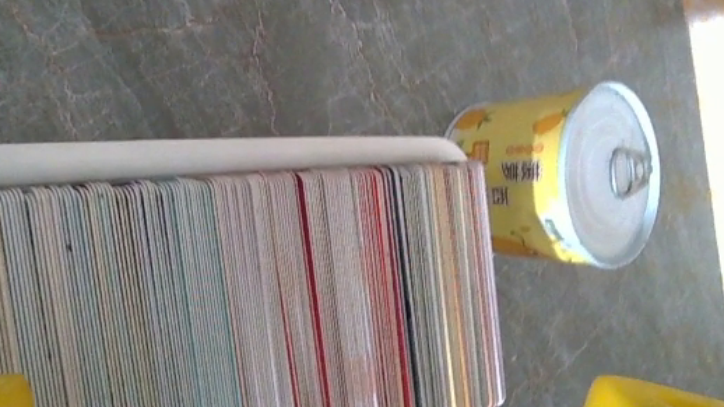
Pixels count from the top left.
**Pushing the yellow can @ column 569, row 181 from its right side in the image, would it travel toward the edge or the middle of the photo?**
The middle.

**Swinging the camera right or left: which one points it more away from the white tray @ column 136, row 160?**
Right.

